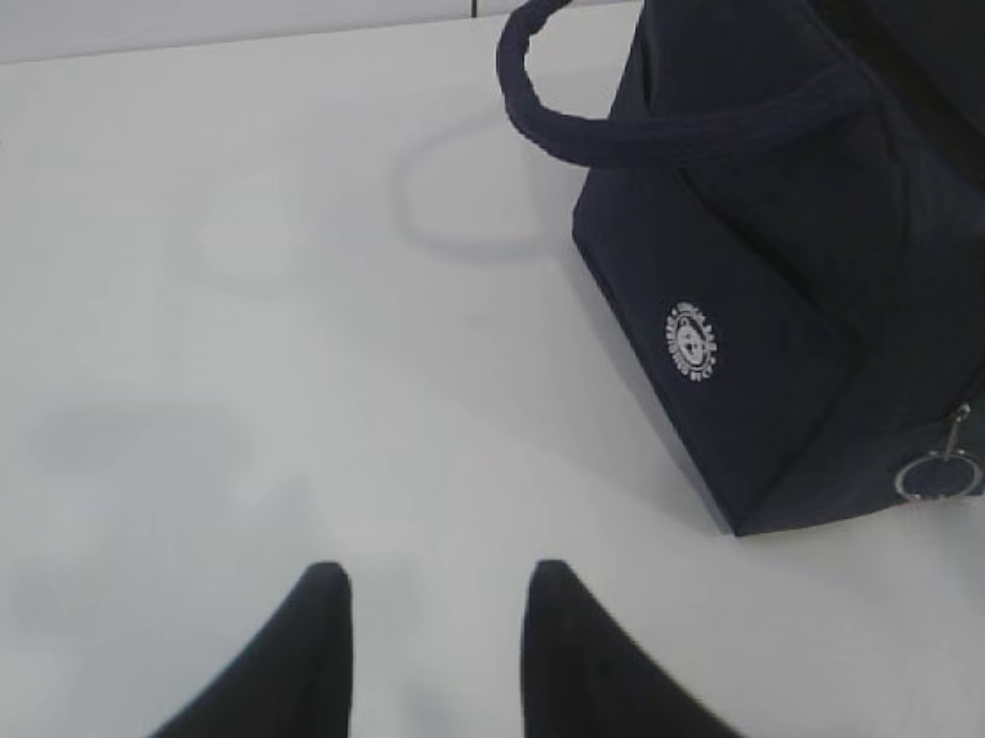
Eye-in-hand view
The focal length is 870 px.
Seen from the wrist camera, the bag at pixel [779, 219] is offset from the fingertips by 130 mm to the right.
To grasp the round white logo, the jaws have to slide right.
